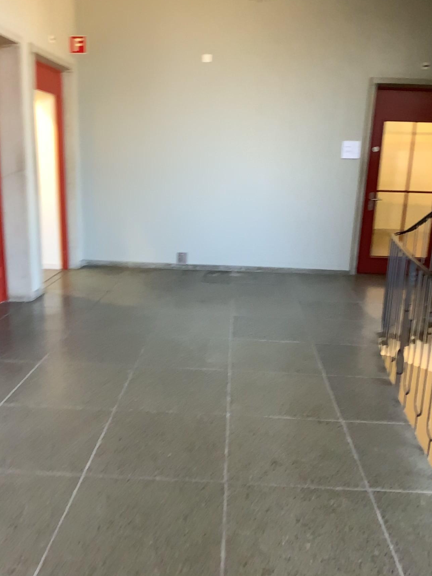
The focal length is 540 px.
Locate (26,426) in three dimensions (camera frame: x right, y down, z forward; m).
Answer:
(-1.05, 0.76, 2.99)

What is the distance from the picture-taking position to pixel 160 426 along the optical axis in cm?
305

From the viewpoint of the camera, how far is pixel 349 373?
12.6 feet

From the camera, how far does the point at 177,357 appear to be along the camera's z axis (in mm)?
4025

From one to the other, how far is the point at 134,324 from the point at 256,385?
4.93 feet

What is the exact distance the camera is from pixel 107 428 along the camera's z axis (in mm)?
2997

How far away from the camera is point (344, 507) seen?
2.40m

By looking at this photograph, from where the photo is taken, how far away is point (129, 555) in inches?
82.3

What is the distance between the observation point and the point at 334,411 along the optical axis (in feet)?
10.8

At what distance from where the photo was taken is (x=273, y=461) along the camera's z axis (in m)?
2.74

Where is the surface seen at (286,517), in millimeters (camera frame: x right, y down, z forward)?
(304, 987, 2328)

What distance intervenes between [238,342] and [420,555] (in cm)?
240

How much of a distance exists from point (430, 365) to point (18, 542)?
2.32 metres

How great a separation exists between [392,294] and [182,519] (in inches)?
79.6

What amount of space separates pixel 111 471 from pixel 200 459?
1.45ft

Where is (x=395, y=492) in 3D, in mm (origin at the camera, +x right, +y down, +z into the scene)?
(840, 956, 2522)

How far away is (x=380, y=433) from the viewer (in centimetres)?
303

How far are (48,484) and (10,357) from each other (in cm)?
161
